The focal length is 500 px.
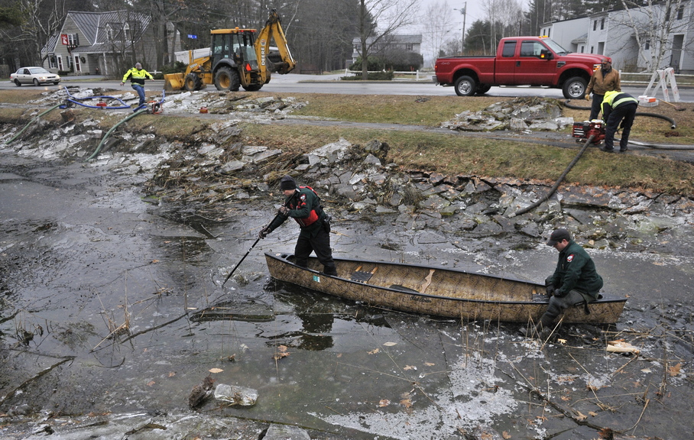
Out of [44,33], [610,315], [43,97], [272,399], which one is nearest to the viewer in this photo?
[272,399]

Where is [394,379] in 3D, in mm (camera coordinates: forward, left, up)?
(6125, -585, -1953)

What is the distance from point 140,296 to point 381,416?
483 cm

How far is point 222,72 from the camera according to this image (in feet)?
73.4

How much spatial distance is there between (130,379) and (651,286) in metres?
7.92

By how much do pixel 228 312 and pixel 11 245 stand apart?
5914 mm

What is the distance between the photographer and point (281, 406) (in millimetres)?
5605

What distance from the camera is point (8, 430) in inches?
196

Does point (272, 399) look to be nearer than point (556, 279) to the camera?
Yes

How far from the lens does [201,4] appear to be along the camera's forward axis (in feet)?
147

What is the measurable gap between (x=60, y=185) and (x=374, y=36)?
38.7 m

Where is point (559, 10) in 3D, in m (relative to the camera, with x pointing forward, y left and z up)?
(67.19, -28.52, 28.21)

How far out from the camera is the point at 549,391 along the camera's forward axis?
5.77 meters

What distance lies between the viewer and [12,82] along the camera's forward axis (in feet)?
125

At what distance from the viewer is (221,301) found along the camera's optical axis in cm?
820

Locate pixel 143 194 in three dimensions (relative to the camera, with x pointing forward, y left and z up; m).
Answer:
(14.31, 5.83, 0.73)

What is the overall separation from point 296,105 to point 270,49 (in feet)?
13.6

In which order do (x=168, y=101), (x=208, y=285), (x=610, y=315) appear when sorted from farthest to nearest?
1. (x=168, y=101)
2. (x=208, y=285)
3. (x=610, y=315)

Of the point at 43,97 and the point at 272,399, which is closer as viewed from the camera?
the point at 272,399

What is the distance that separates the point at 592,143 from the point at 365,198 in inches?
229

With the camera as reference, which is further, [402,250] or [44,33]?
[44,33]

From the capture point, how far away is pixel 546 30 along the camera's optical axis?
53.7 meters

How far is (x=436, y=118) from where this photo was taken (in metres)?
16.5
